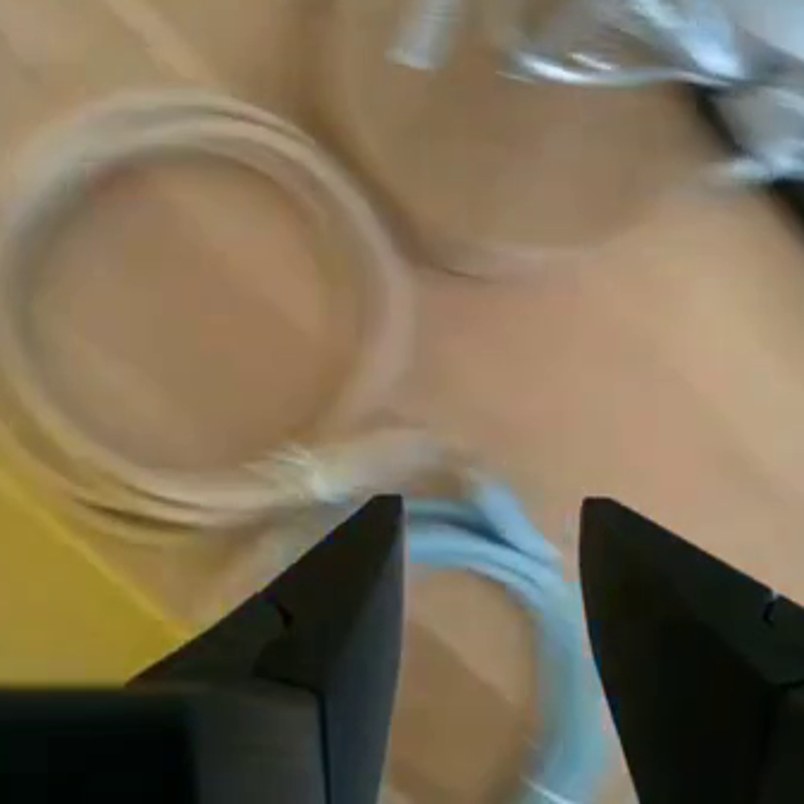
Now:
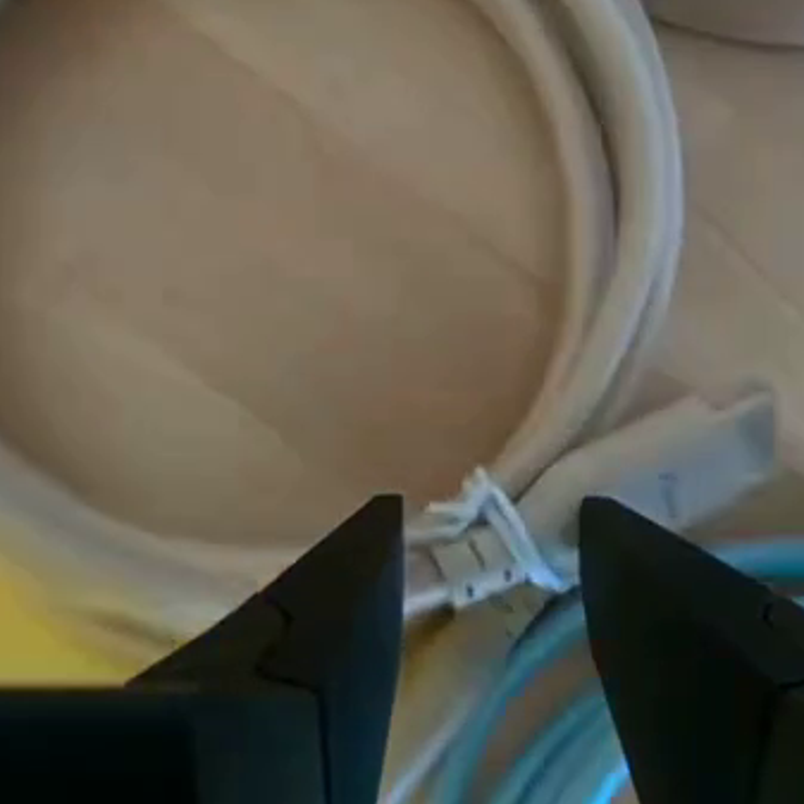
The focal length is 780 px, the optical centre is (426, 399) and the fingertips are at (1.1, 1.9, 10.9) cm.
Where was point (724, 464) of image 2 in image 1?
[410, 456]
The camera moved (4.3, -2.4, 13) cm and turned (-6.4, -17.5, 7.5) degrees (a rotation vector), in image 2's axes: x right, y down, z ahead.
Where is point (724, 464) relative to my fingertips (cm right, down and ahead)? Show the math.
In image 1: (410, 456)
Lens distortion: small
Corrected for the turn = (410, 456) rotated by (6.4, 17.5, -7.5) degrees = (656, 354)
Shift in y = 354 - 464 = -110 px
Pixels from centre = 354 - 399 = -45 px
Depth = (focal length × move down - pixels from centre × move ahead) / shift = (780 × (-2.4) - (-45) × 13) / (-110) = (-1872 - (-585)) / (-110) = -1287 / (-110) = 11.7 cm
Right of the camera = (x - centre x) × depth / focal length = (724 - 426) × 11.7 / 780 = 4.5 cm
Down from the camera = (y - centre y) × depth / focal length = (464 - 399) × 11.7 / 780 = 1.0 cm
Offset = (right, down, depth) - fingertips = (4.5, 1.0, 11.7) - (1.1, 1.9, 10.9) = (3.4, -0.9, 0.8) cm
Would the fingertips close on that exact spot? maybe
